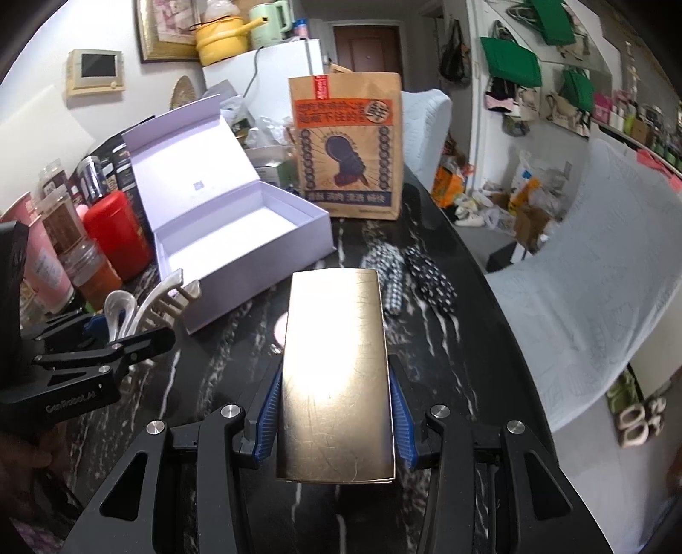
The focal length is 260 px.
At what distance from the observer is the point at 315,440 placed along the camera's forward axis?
0.289ft

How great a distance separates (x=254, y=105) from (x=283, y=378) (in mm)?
1168

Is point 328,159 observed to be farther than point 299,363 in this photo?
Yes

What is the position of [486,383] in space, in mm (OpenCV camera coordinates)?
(136, 83, 198)

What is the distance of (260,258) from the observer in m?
0.291

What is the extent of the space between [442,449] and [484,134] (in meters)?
2.115

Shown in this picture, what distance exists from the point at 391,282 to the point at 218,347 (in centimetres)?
20.0

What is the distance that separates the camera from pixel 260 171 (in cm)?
48.6

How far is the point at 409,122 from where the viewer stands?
0.678m

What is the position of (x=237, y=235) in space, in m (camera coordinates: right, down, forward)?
(-0.166, -0.093, 0.416)

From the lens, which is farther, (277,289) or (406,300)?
(277,289)

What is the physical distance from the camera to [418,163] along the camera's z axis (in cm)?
58.9

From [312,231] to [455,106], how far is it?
2.391 m

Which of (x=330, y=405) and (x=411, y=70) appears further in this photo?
(x=411, y=70)

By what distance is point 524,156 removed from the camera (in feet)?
4.635

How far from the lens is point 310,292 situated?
0.128m

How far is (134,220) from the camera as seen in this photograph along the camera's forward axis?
14.15 inches
